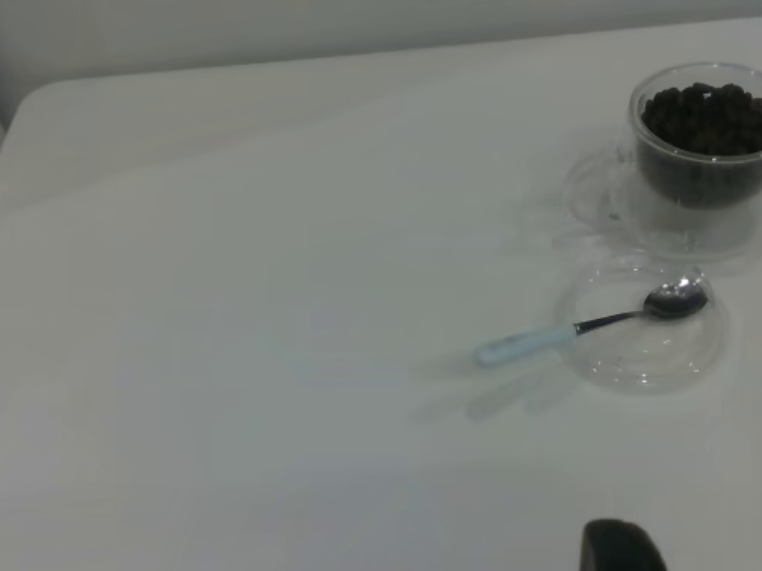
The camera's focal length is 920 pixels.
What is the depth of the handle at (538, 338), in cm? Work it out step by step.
Physical size ≈ 5.5 cm
Edges: (477, 359), (573, 327)
Size in pixels = √((573 − 477)² + (359 − 327)²) = 101 px
Distance = focal length × physical size / size in pixels = 920 × 5.5 / 101 = 50.1 cm
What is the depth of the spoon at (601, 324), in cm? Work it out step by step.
Physical size ≈ 13.1 cm
Edges: (480, 365), (705, 290)
Size in pixels = √((705 − 480)² + (365 − 290)²) = 237 px
Distance = focal length × physical size / size in pixels = 920 × 13.1 / 237 = 50.9 cm
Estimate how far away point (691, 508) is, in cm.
42.4
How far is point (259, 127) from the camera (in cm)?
63.0
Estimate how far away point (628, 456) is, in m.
0.444
